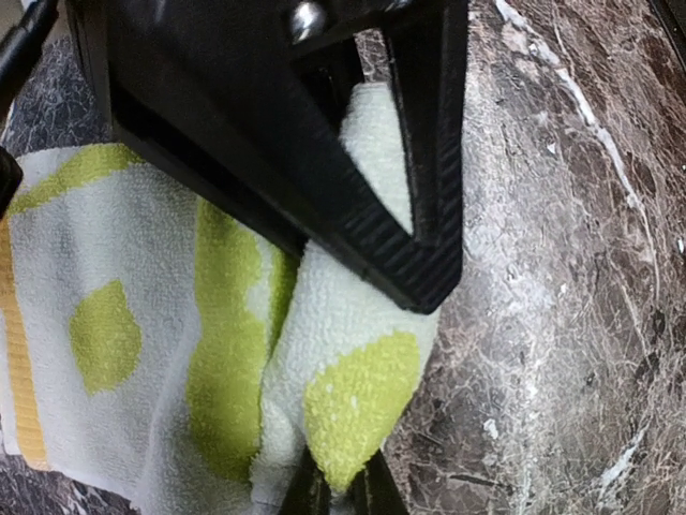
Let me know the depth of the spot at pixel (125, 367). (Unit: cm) 10.9 cm.
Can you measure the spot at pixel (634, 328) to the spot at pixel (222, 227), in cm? 14.4 cm.
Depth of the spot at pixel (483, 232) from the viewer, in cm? 10.8 cm.
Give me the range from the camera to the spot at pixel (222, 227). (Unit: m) 0.100 m.
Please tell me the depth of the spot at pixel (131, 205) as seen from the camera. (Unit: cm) 10.9 cm.
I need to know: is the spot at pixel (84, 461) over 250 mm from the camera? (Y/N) N.
